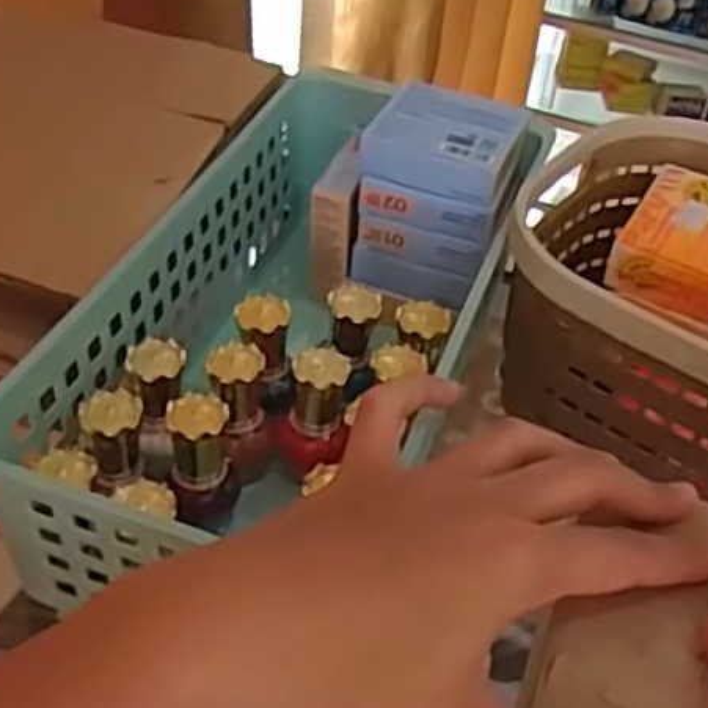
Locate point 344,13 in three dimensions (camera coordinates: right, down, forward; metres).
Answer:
(-0.010, -0.360, 1.047)

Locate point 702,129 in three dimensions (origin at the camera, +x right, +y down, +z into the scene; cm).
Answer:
(16.4, -10.5, 46.7)

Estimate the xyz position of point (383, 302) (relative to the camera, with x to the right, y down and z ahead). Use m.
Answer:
(0.012, -0.021, 0.414)

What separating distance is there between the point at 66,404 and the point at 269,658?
0.543ft

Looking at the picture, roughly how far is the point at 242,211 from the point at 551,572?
0.268 meters

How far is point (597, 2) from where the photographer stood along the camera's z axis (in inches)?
66.82

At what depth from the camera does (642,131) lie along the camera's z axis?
0.460 m

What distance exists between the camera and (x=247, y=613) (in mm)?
232

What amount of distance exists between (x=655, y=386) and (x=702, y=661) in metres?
0.124

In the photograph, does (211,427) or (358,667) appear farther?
(211,427)

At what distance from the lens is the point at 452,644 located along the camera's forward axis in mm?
241

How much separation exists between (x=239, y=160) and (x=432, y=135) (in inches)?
3.51

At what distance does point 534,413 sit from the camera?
0.424m

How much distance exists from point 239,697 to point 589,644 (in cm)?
10.5

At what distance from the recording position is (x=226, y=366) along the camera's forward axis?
382 millimetres

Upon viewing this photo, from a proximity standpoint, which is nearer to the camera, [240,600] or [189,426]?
[240,600]

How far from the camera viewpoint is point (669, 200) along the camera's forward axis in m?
0.452

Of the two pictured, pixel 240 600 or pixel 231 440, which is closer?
pixel 240 600

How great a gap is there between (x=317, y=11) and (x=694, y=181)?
68.6cm

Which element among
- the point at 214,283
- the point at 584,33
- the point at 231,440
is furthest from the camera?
the point at 584,33

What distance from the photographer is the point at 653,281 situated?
1.424 ft

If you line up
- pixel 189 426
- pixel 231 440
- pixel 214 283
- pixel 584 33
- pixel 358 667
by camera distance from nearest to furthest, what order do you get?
1. pixel 358 667
2. pixel 189 426
3. pixel 231 440
4. pixel 214 283
5. pixel 584 33

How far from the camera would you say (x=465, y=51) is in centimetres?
127.0
